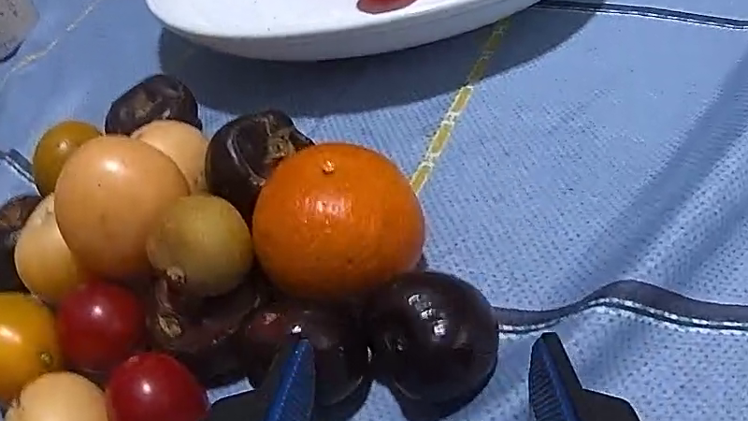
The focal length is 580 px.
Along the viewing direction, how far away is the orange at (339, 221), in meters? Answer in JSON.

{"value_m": 0.139}

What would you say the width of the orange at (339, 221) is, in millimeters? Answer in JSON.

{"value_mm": 44}

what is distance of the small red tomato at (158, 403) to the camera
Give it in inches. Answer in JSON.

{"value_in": 4.9}

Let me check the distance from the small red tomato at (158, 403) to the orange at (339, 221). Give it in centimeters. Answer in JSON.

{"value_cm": 6.4}

